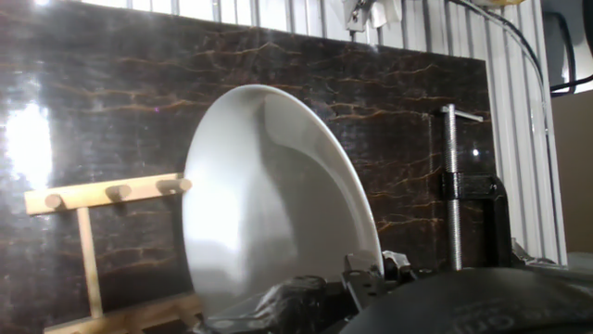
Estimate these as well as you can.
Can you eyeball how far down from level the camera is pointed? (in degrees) 61°
